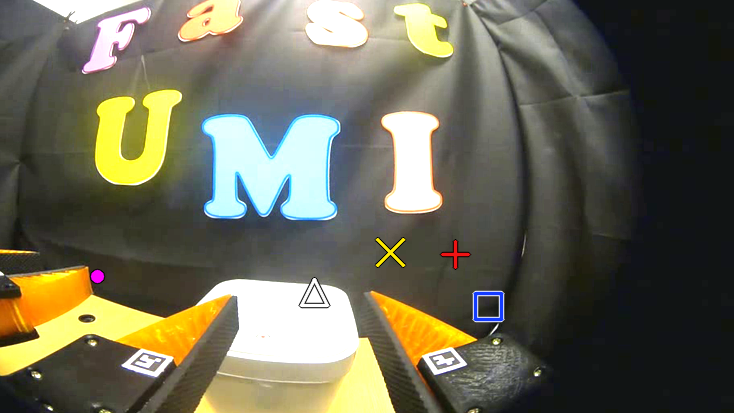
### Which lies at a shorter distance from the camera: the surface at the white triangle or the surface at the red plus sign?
the surface at the white triangle

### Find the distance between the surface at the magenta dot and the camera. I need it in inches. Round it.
roughly 17 in

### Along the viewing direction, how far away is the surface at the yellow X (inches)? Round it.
roughly 27 in

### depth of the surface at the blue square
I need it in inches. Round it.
roughly 29 in

